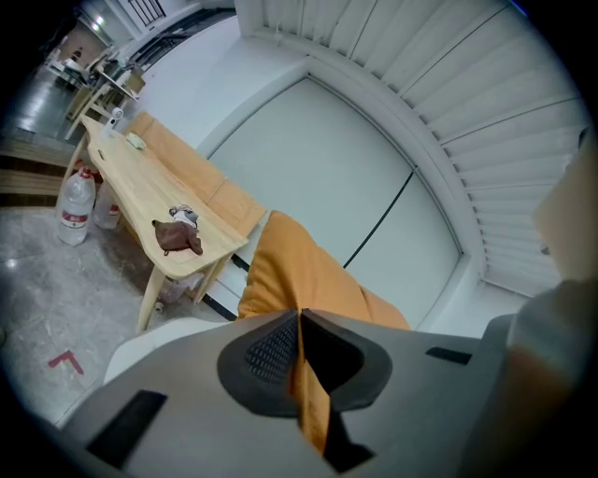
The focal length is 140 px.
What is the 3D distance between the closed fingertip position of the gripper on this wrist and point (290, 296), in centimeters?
1.6

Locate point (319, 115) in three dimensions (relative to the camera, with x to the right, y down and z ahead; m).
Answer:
(0.228, -1.337, 1.185)

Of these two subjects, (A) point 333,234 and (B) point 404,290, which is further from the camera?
(B) point 404,290

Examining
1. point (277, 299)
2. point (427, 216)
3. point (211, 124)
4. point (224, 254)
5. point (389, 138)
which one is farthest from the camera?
point (427, 216)

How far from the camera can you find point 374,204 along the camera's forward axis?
132.6cm

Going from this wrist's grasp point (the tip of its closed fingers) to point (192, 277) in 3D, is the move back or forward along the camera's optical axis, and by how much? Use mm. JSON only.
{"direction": "forward", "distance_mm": 711}

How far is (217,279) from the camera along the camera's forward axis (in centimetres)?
105.0

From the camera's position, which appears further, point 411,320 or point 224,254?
point 411,320

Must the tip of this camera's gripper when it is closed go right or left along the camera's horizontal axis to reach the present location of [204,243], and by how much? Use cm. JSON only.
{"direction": "left", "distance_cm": 35.5}

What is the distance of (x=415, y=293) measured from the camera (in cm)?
149.0

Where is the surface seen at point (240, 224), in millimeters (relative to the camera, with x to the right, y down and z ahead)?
(-425, -131, 1012)

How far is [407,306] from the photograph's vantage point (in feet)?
4.907

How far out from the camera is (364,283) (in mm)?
1384

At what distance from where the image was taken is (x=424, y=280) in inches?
58.73

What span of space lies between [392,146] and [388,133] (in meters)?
0.170

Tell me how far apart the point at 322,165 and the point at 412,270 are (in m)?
1.610

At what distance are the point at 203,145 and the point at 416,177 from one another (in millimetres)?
2335

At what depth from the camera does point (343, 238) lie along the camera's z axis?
1.319 meters

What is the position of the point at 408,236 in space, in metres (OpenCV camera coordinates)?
(1.297, -0.063, 1.400)

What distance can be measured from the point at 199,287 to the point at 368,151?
2.040 m

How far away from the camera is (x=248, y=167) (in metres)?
1.165

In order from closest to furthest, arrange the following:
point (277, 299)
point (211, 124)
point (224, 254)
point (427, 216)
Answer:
point (277, 299) → point (224, 254) → point (211, 124) → point (427, 216)

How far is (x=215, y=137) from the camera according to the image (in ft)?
3.338

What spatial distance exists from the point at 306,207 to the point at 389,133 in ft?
4.581

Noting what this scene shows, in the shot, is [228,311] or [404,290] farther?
[404,290]

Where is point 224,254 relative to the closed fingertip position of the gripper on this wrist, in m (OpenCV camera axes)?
(-0.300, -0.003, 0.422)

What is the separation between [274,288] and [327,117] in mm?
1776
